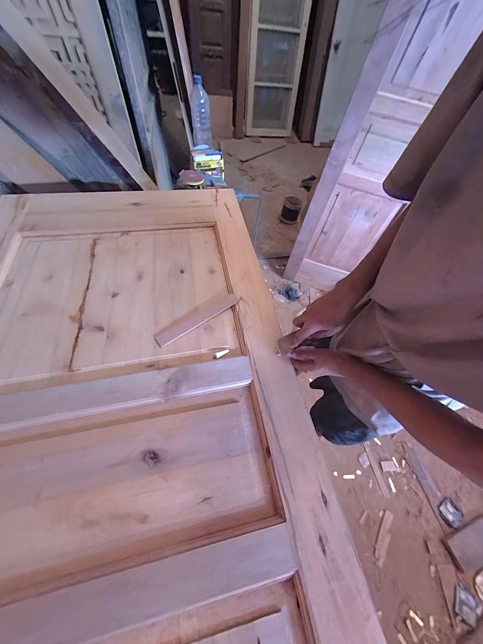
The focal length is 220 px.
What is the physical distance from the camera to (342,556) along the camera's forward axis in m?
0.356

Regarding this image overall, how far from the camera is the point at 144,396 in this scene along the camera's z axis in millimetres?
464

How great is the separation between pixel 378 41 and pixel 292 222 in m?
1.377

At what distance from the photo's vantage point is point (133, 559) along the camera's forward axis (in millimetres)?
344

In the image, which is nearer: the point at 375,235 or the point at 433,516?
the point at 433,516

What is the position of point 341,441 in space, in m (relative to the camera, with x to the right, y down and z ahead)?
(0.271, 0.324, 0.602)

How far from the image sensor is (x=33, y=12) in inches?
30.04

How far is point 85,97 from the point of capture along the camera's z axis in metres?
0.904

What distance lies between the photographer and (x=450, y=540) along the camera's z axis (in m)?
1.034

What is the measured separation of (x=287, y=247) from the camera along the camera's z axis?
2.182 metres

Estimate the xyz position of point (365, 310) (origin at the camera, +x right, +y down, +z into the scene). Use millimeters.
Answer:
(246, -23, 441)

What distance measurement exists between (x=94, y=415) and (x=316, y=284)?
1681 millimetres

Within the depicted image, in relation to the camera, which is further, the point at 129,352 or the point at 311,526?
the point at 129,352

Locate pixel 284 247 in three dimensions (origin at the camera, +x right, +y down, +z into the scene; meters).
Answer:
(0.417, -0.730, 2.155)

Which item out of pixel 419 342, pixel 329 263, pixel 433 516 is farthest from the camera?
pixel 329 263

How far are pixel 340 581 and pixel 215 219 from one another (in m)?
0.927

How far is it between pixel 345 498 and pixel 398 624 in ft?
1.361

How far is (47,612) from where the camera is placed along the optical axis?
1.017 feet

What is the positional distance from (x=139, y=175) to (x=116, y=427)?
1.139 meters

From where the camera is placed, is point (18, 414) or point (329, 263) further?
point (329, 263)

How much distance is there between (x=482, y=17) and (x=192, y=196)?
126.3cm

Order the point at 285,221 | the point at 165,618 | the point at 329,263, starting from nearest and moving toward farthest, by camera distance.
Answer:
1. the point at 165,618
2. the point at 329,263
3. the point at 285,221

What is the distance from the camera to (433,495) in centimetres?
111.6
